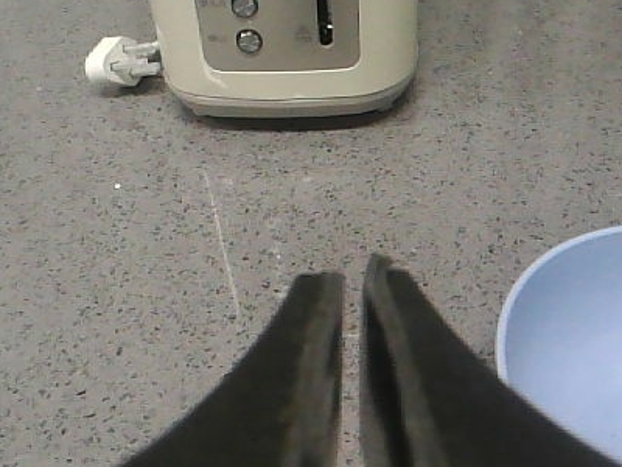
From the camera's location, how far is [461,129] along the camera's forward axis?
427mm

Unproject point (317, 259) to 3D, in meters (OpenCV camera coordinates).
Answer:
(0.003, 0.012, 0.360)

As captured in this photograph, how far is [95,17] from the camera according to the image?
0.559m

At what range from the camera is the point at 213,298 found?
34.8 centimetres

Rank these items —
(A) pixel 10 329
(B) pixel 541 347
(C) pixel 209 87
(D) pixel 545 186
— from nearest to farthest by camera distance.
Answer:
(B) pixel 541 347, (A) pixel 10 329, (D) pixel 545 186, (C) pixel 209 87

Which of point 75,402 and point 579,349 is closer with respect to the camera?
point 579,349

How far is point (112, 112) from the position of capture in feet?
1.516

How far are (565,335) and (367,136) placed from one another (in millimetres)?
179

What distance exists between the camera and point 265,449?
73 mm

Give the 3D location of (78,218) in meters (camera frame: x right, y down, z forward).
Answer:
(-0.117, -0.008, 0.394)

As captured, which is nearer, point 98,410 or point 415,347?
point 415,347

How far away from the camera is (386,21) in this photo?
387mm

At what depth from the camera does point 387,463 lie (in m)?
0.091

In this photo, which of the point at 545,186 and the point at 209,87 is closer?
the point at 545,186

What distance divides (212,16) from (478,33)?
20.8 centimetres

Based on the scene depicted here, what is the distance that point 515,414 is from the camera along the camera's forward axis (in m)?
0.079

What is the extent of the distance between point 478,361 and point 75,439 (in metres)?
0.244

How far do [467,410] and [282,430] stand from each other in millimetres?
19

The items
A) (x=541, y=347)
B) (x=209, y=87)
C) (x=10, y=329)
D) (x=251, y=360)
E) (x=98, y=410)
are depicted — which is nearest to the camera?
(x=251, y=360)

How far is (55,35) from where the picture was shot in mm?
542

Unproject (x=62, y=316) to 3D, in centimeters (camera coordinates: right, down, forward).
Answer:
(-10.8, 3.5, 34.6)

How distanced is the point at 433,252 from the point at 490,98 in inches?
5.36

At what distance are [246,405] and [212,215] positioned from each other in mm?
311
